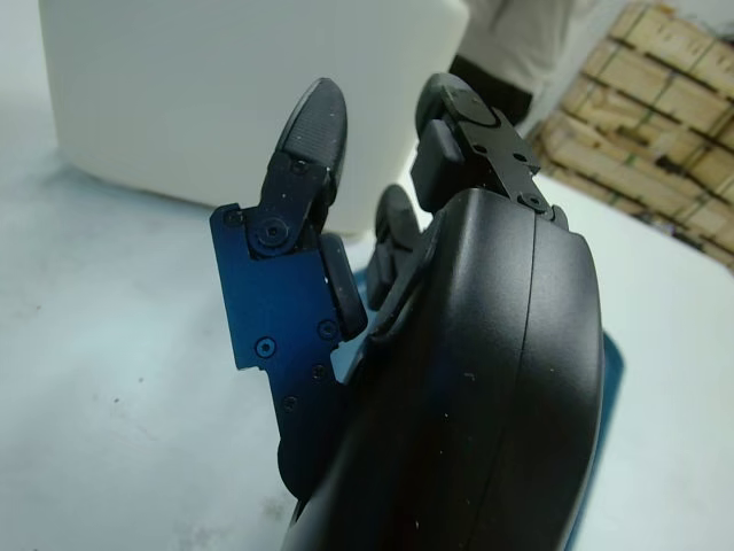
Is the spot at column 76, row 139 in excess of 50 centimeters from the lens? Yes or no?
no
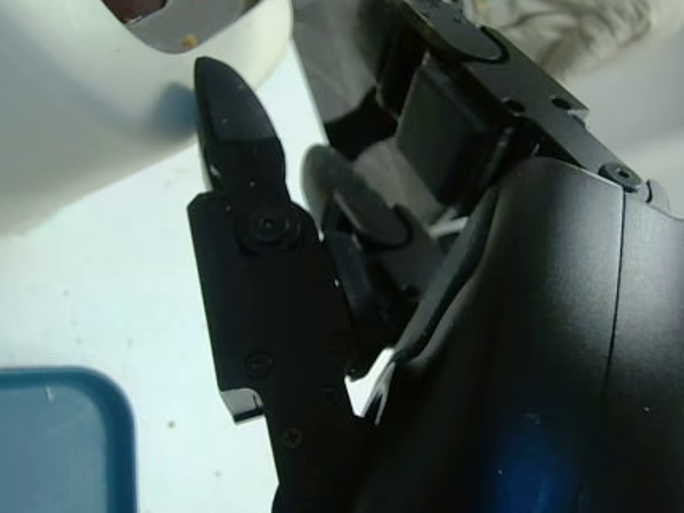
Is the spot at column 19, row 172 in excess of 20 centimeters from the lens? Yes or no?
no
